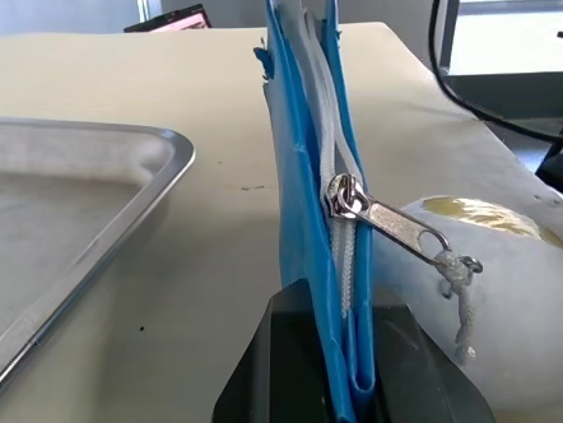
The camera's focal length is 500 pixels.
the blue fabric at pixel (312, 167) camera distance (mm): 92
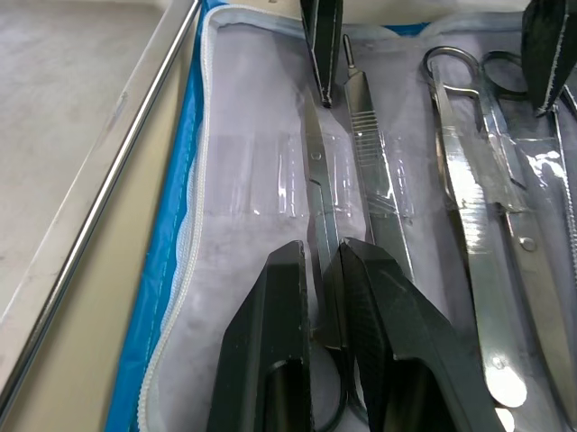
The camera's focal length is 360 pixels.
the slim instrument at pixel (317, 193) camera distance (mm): 110
